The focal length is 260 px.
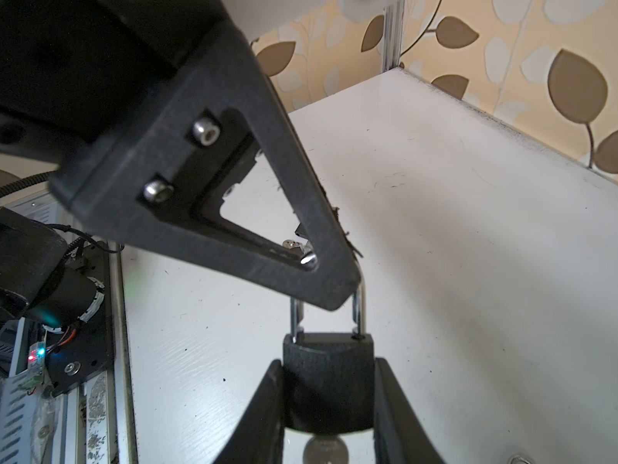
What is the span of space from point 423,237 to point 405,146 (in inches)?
7.92

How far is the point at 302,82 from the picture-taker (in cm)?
65.1

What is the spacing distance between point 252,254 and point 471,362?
297mm

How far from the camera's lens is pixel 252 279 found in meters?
0.084

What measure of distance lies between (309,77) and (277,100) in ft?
2.175

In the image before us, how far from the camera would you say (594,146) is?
1.286 ft

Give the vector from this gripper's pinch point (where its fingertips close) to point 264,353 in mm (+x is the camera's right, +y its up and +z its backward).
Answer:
(-58, -85, -218)

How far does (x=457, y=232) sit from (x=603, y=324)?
0.177m

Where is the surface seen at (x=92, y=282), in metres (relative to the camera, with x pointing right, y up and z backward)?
(-0.287, -0.062, -0.373)

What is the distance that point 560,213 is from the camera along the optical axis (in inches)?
13.87

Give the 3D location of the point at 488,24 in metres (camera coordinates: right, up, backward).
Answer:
(0.341, 0.370, -0.459)

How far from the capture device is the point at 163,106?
0.071 m

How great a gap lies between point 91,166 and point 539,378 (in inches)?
14.94

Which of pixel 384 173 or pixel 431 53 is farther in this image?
pixel 431 53

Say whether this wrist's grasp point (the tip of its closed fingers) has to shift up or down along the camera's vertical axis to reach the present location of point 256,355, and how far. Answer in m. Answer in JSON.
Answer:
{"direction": "down", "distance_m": 0.087}

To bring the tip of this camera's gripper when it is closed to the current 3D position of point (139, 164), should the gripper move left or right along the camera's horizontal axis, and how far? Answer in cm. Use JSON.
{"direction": "left", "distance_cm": 5.2}

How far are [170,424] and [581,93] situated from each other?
0.714 m

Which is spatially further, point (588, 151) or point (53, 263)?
point (588, 151)

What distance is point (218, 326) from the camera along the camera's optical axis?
1.120 feet

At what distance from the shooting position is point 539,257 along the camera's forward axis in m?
0.321

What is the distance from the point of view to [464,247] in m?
0.347

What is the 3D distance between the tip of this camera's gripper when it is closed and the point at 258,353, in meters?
0.244

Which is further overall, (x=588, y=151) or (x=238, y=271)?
(x=588, y=151)

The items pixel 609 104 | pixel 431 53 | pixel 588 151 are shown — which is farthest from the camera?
pixel 431 53

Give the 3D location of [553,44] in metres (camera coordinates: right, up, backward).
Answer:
(0.398, 0.287, -0.384)

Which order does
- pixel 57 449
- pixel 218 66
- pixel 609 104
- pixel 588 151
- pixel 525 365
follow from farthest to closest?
pixel 588 151 > pixel 609 104 > pixel 57 449 > pixel 525 365 > pixel 218 66

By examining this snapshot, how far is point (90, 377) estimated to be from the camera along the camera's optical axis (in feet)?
1.061
